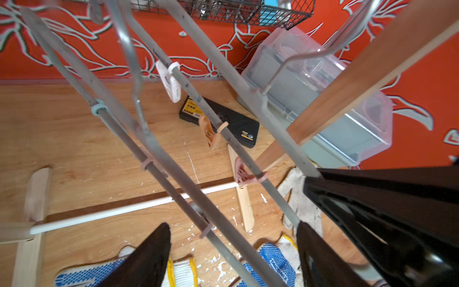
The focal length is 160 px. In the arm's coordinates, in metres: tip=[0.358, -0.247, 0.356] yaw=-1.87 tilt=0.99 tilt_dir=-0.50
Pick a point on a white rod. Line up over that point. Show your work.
White rod: at (48, 226)
Spot straight below the gripper: (214, 230)
Gap right in the image ≈ -0.260 m
Gap up in the image ≈ 0.008 m
Image right, in the arm's axes = (cos(yaw), sin(yaw)) = (cos(-1.87), sin(-1.87)) = (-0.295, -0.956)
Image up, in the arm's axes = (-sin(yaw), cos(yaw)) = (0.956, -0.295)
Move = gap right · image right + gap up · image up = -0.260 · (-0.295, -0.956) + 0.008 · (0.956, -0.295) = (0.084, 0.246) m
New position = tip + move = (0.358, -0.247) + (0.084, 0.246) = (0.442, -0.001) m
Distance to move = √(0.084² + 0.246²) = 0.260 m
Lined up to begin with (within 0.02 m)? 0.260 ≥ 0.02, so no
